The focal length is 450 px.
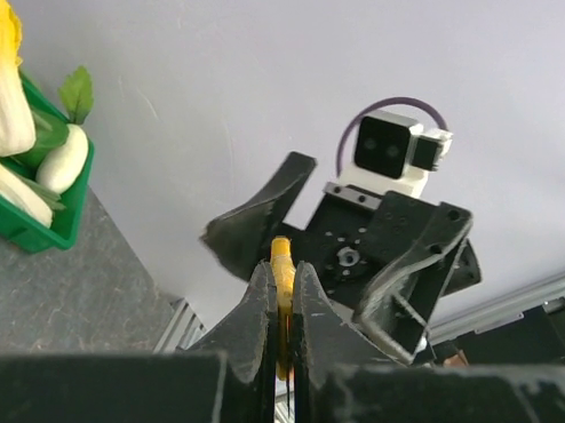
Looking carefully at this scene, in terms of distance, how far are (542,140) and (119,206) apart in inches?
31.41

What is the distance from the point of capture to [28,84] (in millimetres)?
693

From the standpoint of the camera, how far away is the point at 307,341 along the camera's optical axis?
0.08 meters

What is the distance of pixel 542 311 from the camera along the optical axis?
964 millimetres

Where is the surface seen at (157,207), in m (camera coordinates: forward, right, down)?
(0.886, -0.245, -0.008)

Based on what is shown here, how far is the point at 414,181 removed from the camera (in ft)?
1.07

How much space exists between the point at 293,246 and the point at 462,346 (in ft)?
2.89

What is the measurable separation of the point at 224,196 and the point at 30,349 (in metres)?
0.42

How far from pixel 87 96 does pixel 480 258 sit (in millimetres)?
778

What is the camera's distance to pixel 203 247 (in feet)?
3.01

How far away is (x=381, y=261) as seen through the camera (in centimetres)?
28.8

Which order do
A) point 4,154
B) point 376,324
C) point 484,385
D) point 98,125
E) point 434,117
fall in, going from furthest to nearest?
point 98,125, point 434,117, point 4,154, point 376,324, point 484,385

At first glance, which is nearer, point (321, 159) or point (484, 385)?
point (484, 385)

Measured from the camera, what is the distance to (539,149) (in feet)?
2.57

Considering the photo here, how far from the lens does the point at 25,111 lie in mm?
577

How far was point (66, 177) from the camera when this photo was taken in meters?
0.69

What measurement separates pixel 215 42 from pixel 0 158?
0.38 meters

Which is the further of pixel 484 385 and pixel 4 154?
pixel 4 154

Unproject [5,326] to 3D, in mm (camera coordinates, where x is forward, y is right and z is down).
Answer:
(551, -339, 141)

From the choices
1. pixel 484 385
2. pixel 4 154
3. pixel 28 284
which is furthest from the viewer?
pixel 28 284

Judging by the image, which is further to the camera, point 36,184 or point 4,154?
point 36,184

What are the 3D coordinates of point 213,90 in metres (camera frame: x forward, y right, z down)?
(0.802, -0.123, -0.215)

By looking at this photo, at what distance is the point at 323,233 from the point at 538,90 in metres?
0.63
